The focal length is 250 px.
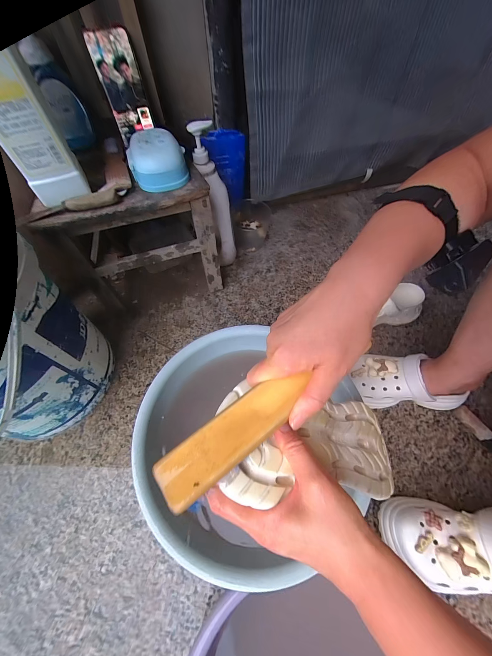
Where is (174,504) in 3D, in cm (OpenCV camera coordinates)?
(-4.9, 12.1, 16.9)

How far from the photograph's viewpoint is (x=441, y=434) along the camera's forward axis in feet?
1.54

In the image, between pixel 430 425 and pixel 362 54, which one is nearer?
pixel 430 425

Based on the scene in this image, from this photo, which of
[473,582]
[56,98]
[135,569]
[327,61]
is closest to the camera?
[473,582]

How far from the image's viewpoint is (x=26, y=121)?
316mm

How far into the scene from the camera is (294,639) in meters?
0.35

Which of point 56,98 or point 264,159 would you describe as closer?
point 56,98

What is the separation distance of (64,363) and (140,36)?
1.905 ft

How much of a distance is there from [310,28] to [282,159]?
11.24 inches

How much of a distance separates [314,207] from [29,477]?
3.265ft

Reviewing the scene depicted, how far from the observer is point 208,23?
48.0 centimetres

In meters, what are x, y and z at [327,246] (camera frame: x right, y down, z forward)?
(0.242, -0.241, 0.731)

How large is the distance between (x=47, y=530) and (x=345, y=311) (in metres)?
0.57

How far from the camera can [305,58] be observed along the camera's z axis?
0.51 metres

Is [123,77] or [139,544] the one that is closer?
[139,544]

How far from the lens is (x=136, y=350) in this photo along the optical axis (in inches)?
22.47

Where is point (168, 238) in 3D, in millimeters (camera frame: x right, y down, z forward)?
(-226, -261, 715)

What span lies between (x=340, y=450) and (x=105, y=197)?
1.601 feet

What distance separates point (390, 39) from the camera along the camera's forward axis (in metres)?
0.57

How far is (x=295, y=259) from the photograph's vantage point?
0.71 metres

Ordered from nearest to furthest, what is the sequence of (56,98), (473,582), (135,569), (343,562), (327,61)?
(343,562) < (473,582) < (135,569) < (56,98) < (327,61)

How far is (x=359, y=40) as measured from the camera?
1.792ft

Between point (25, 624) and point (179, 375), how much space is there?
0.40m
